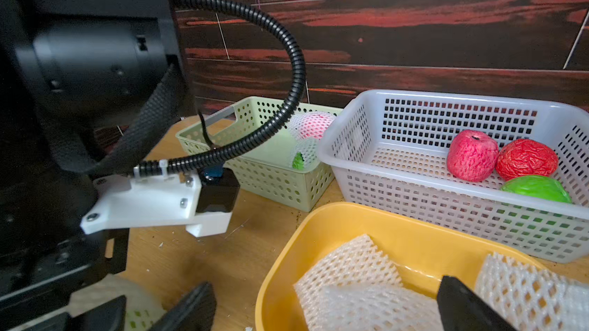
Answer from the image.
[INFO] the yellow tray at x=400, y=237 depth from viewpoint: 28.1 cm
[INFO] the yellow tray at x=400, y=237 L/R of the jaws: Right
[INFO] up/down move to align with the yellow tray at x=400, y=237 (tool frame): Down 11.7 cm
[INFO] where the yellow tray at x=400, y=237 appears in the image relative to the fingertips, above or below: Above
